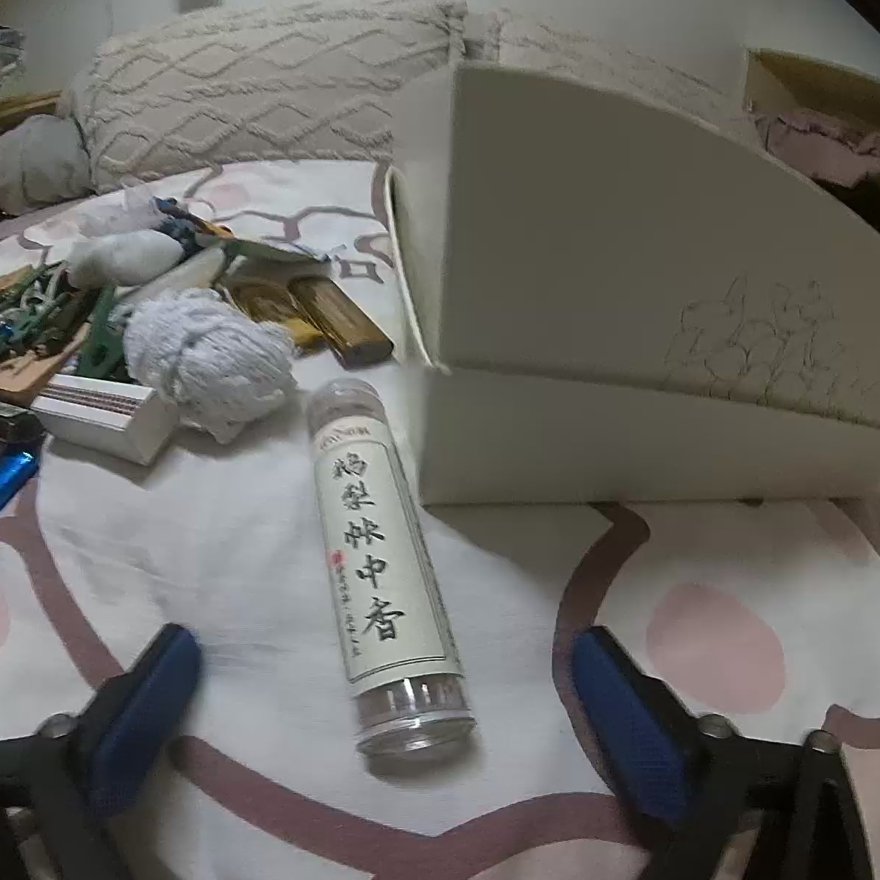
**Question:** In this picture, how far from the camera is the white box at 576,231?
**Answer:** around 7.3 cm

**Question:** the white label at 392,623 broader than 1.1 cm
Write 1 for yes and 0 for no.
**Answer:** 1

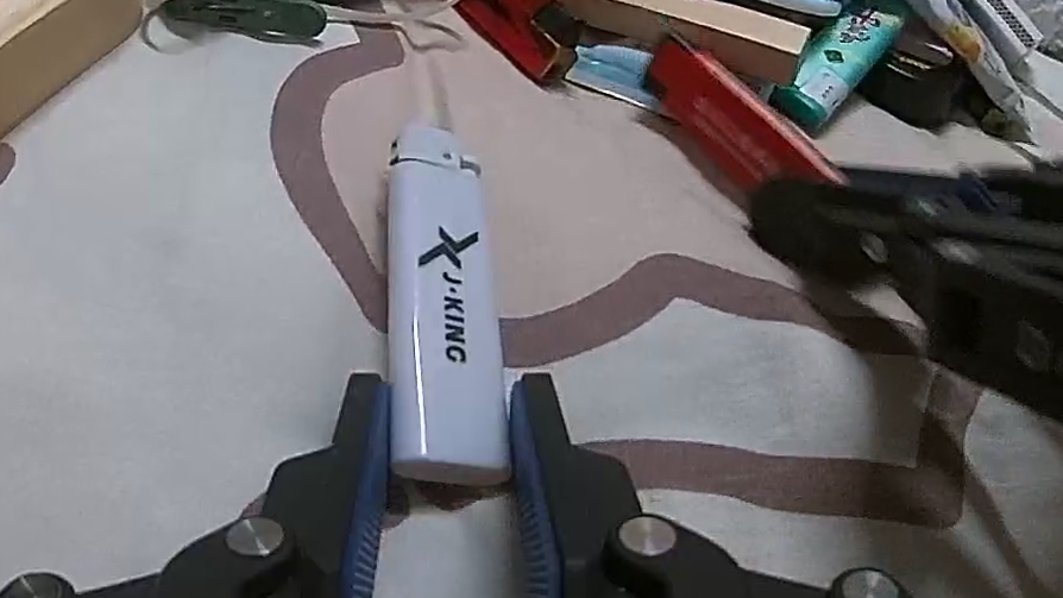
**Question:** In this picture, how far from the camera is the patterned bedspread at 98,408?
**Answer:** around 10.7 cm

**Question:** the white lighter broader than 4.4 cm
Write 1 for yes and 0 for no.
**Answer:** 0

